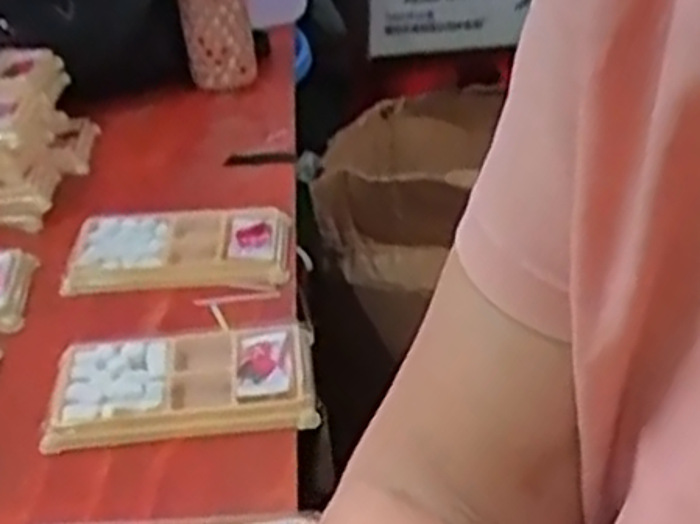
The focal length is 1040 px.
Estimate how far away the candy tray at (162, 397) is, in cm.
55.1
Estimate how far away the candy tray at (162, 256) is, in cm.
66.5
